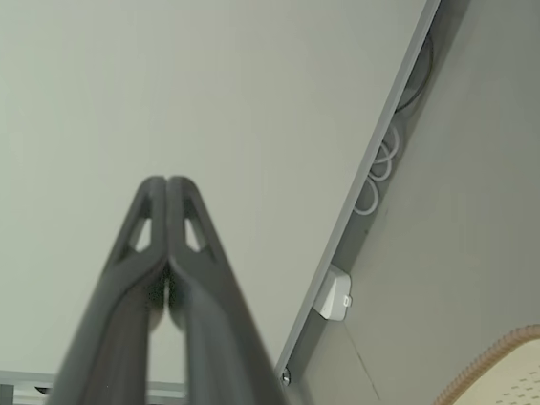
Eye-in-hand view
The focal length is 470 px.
### Tell me the distance between the camera and pixel (494, 394). In inches, please.
Around 19.2in.

### Would pixel (41, 211) be farther from the viewpoint than pixel (501, 369)? Return a boolean.
True

### What distance separates pixel (283, 108) from the camera? In inches, please.
Around 28.1in.

### Identify the one closer to the camera: pixel (378, 334) or pixel (93, 111).
Pixel (93, 111).

### Can you tell how far pixel (14, 135) is from the camera? In inches, please.
Around 24.1in.

